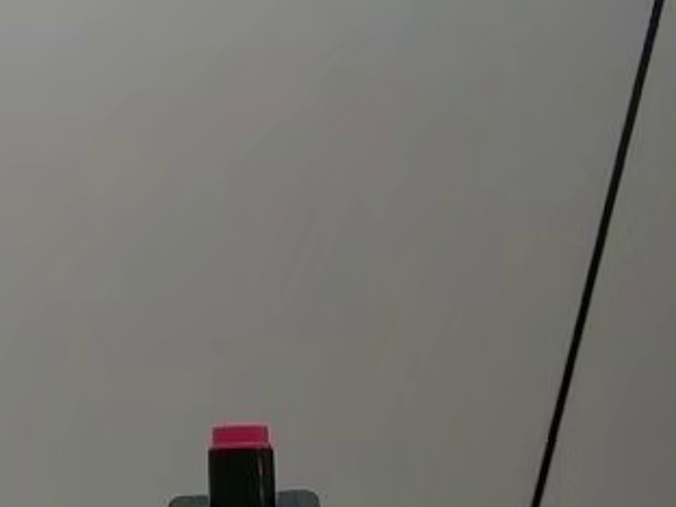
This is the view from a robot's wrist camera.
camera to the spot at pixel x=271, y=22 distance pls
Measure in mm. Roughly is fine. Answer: Depth: 405 mm.
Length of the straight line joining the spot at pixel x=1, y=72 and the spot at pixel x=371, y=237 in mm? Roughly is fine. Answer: Approximately 202 mm.
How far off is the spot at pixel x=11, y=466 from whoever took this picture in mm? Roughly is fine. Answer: I'd say 410 mm.
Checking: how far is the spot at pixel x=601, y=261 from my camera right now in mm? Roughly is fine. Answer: That's 392 mm.
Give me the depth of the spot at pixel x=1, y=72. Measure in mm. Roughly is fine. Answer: Depth: 412 mm.
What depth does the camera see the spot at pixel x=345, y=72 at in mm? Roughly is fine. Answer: The camera is 402 mm from the spot at pixel x=345, y=72.
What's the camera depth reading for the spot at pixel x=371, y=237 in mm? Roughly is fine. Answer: Roughly 400 mm from the viewpoint.
